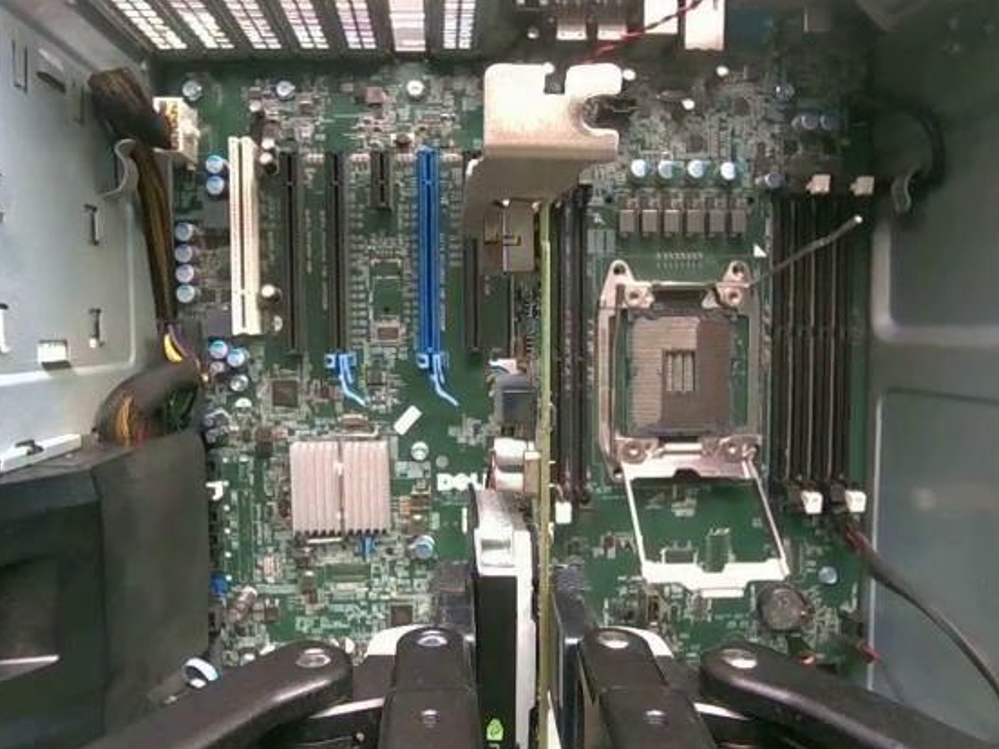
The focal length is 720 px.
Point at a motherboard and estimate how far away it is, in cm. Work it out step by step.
Position in the image: (373, 351)
Endpoints: (202, 339), (866, 337)
Apparent size = √((866 - 202)² + (339 - 337)²) = 664 px
Actual size ≈ 31.0 cm
Depth = focal length · actual size / apparent size = 720 · 31.0 / 664 = 33.6 cm
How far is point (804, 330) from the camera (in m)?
0.331
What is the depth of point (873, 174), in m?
0.334
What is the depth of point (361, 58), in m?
0.319
